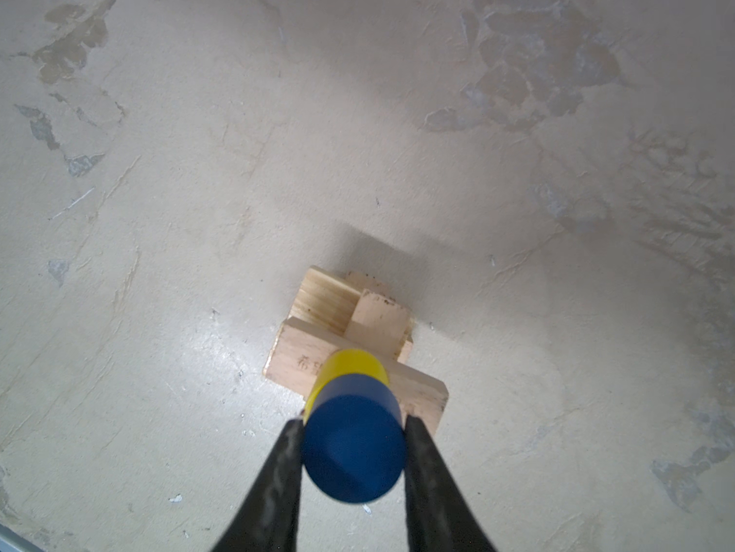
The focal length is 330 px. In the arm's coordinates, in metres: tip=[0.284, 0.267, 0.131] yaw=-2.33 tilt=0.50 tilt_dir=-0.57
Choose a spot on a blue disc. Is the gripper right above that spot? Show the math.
Blue disc: at (353, 447)
Going straight down, the gripper lands at: (349, 443)
Error right in the picture ≈ 0.001 m
Error up in the picture ≈ 0.000 m
Picture right, in the arm's axes = (cos(yaw), sin(yaw)) = (cos(-2.33), sin(-2.33)) = (-0.688, -0.725)
Picture up, in the arm's axes = (-sin(yaw), cos(yaw)) = (0.725, -0.688)
Move = error right · picture right + error up · picture up = 0.001 · (-0.688, -0.725) + 0.000 · (0.725, -0.688) = (-0.001, -0.001) m
Target = tip + move = (0.284, 0.267) + (-0.001, -0.001) = (0.283, 0.266) m
Length of the move = √((-0.001)² + (-0.001)²) = 0.001 m
Lined up (within 0.02 m)? 0.001 < 0.02, so yes
